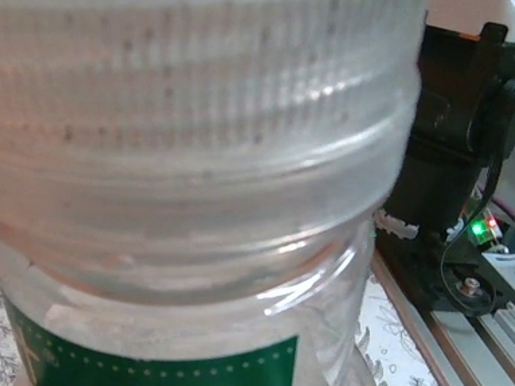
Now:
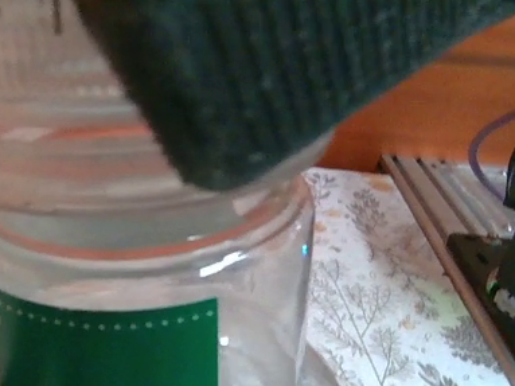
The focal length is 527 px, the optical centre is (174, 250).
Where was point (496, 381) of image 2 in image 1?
[373, 290]
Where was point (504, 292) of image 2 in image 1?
[382, 211]
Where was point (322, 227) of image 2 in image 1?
hidden
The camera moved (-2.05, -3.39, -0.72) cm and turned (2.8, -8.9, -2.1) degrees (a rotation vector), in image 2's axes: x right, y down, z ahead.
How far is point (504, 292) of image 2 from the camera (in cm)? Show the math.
Match in image 1: (382, 211)
Lens distortion: small
With the camera's turn undone = (382, 211) rotated by (-2.8, 8.9, 2.1) degrees = (484, 245)
Shift in y = 245 − 292 = -47 px
Pixels from centre = 245 − 250 = -5 px
Depth = (focal length × move down − pixels from centre × move ahead) / shift = (527 × (-3.39) − (-5) × (-0.72)) / (-47) = (-1786.53 − 3.6) / (-47) = -1790.13 / (-47) = 38.1 cm
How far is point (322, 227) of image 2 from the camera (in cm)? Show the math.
Match in image 1: hidden, so can't triangulate
Depth by eye ≈ 48.8 cm
